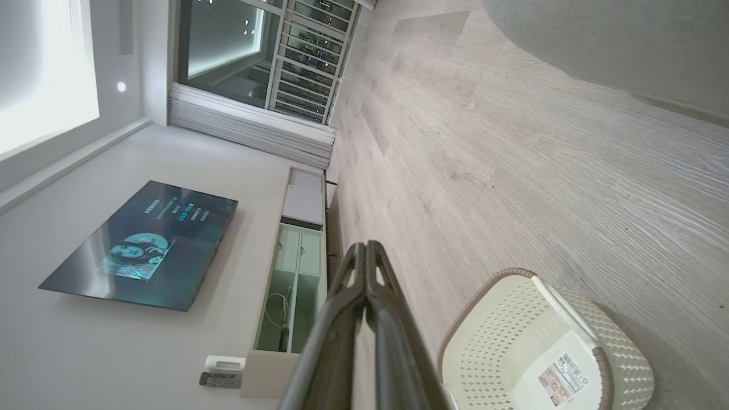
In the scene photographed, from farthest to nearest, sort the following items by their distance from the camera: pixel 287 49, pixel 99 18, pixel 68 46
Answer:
pixel 287 49, pixel 99 18, pixel 68 46

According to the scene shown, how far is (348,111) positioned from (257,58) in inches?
66.72

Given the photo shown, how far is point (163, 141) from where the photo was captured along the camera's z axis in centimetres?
298.9

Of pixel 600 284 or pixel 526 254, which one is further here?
pixel 526 254

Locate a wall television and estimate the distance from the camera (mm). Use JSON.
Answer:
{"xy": [142, 245], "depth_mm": 1630}

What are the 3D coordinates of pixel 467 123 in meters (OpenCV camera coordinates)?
(0.340, -0.264, 0.923)

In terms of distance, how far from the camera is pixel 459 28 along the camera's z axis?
1.12 m

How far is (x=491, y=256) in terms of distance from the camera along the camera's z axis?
0.70 metres

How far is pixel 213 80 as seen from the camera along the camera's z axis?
3.94 m

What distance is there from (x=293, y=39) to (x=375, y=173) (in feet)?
9.74

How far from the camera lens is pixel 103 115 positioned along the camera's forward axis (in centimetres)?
272.2

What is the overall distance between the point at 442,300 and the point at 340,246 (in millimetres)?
1438

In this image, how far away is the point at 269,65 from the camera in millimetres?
3901

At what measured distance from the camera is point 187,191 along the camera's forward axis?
220.4 centimetres

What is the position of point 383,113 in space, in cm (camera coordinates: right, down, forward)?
(13.1, -61.1, 191.0)

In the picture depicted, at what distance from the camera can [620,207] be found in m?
0.44

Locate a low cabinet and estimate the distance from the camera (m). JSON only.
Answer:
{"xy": [296, 250], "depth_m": 1.872}

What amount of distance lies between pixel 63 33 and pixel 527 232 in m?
3.50

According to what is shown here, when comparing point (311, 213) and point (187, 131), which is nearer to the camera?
point (311, 213)
